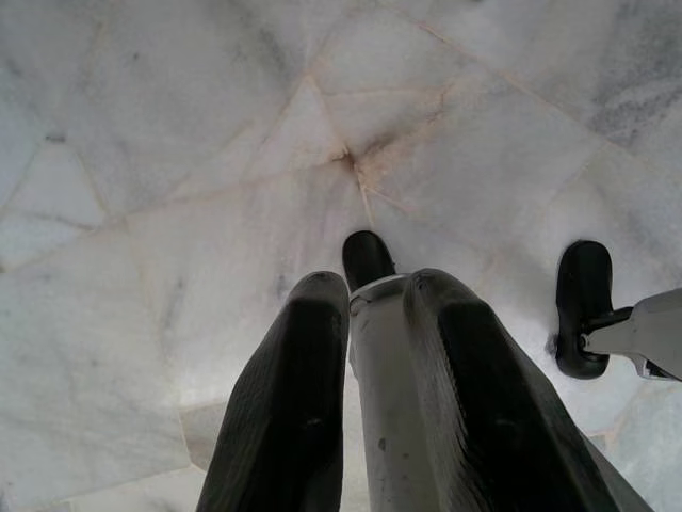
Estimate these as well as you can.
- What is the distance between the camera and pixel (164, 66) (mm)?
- 669 millimetres
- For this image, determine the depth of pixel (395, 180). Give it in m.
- 0.653 metres
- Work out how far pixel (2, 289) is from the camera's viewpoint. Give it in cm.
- 70.7 centimetres
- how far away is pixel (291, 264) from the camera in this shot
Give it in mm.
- 670 millimetres
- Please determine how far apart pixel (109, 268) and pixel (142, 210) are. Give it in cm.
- 10.9 centimetres
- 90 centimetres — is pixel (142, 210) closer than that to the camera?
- yes
